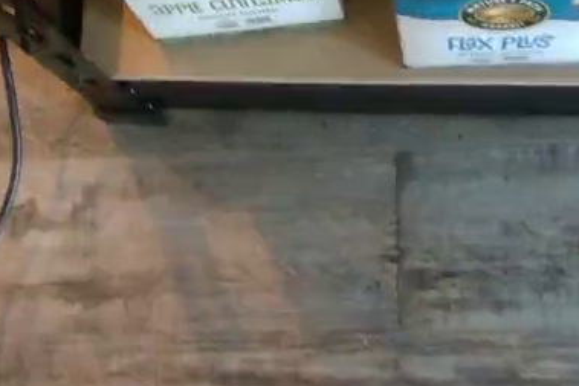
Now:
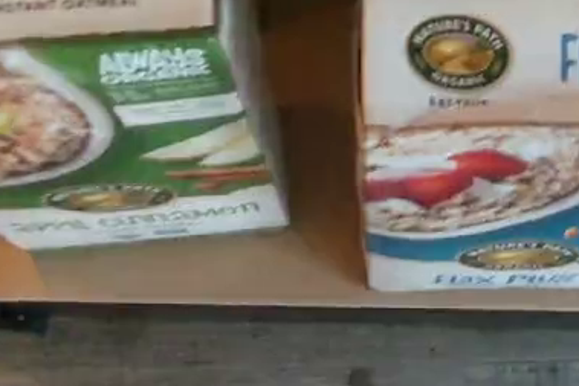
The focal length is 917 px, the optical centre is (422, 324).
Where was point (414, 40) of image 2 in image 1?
out of view
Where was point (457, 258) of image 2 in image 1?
[460, 16]
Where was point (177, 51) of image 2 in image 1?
out of view
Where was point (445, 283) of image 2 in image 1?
[456, 48]
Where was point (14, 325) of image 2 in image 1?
[146, 119]
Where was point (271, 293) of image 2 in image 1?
[332, 73]
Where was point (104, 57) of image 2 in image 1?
out of view
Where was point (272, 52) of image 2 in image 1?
out of view
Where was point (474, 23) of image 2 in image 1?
out of view
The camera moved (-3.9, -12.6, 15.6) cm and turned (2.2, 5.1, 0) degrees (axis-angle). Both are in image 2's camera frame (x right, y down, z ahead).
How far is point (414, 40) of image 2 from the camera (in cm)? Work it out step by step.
In image 1: out of view, so can't triangulate
Estimated depth ~ 25.4 cm
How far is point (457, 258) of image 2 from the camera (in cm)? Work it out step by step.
In image 1: (460, 16)
Lens distortion: small
Without the rotation = (460, 16) rotated by (-2.2, -5.1, 0) degrees = (378, 55)
Disparity in y = 55 - 258 = -203 px
Pixels from centre = 55 - 324 = -269 px
Depth = (focal length * move down - pixels from centre * move ahead) / disparity = (917 * (-12.6) - (-269) * 15.6) / (-203) = (-11554.2 - (-4196.4)) / (-203) = -7357.8 / (-203) = 36.2 cm
